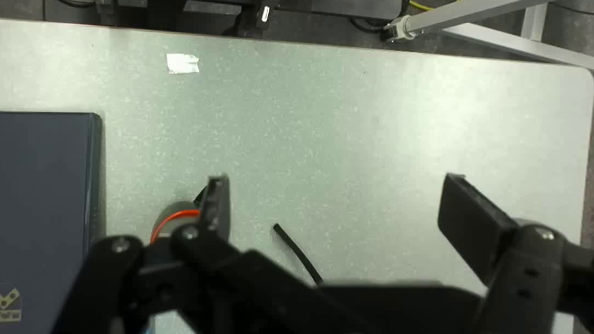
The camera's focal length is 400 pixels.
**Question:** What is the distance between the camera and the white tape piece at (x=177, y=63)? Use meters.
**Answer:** Somewhere near 0.531 m.

